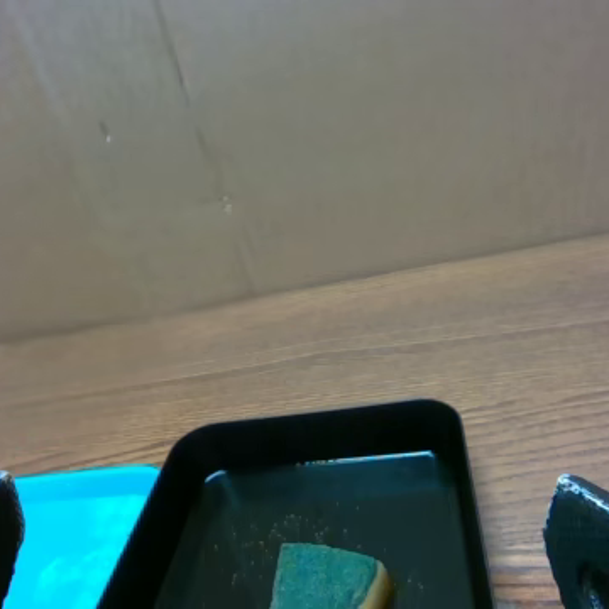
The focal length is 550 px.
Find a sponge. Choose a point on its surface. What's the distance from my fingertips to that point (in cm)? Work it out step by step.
Where the fingertips would meet: pixel (280, 503), depth: about 9.5 cm
Sponge: pixel (329, 577), depth: about 25.9 cm
Forward = object depth - fingertip depth = 25.9 - 9.5 = 16.4 cm
Right of the fingertips: about 2.3 cm
Down from the fingertips: about 9.6 cm
Distance = sqrt(forward^2 + right^2 + down^2) = sqrt(16.4^2 + 2.3^2 + 9.6^2) = 19.1 cm
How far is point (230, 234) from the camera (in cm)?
62.9
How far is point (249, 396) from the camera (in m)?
0.474
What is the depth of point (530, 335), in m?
0.442
